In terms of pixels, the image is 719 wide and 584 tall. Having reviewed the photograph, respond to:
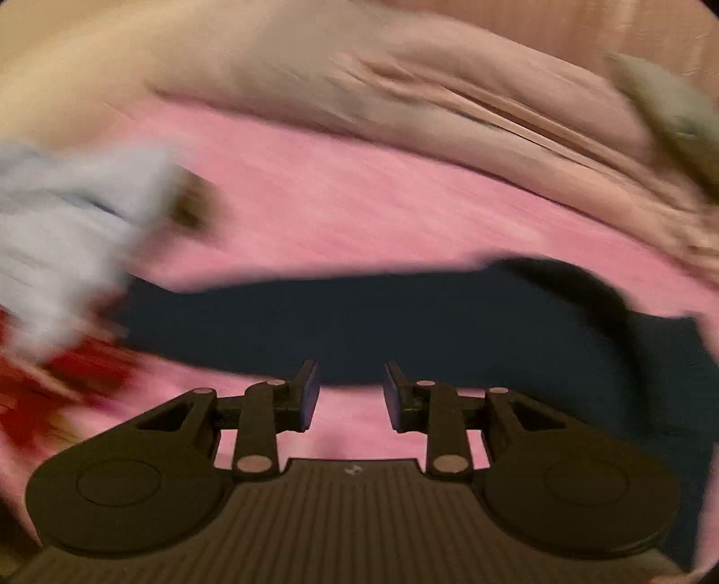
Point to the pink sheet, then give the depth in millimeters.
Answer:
(360, 211), 439 millimeters

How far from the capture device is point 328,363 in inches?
12.14

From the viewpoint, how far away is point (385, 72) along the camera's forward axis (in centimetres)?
45.7

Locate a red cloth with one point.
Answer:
[59, 387]

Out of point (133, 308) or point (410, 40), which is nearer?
point (133, 308)

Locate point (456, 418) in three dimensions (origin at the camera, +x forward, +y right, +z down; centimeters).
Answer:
(8.0, 2.7, 3.4)

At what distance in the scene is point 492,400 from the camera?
0.09 m

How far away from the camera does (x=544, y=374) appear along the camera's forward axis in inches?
11.85

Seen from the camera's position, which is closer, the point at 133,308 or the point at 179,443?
the point at 179,443

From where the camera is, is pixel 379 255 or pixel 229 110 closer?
pixel 379 255

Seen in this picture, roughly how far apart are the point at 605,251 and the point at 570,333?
0.702ft

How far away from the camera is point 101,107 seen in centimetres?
47.0

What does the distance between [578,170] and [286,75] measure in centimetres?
52.7

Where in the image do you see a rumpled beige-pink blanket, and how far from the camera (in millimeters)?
[427,90], 456 millimeters

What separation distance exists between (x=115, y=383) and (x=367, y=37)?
672mm

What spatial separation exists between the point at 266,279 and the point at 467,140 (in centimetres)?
36.9

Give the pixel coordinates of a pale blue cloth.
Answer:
(68, 234)

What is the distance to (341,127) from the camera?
526 millimetres

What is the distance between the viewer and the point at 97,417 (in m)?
0.25

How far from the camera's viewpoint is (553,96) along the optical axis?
15.86 inches

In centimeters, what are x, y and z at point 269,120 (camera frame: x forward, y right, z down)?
(57.6, -16.4, -32.7)

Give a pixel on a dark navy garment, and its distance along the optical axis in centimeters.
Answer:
[405,324], 33.5 centimeters
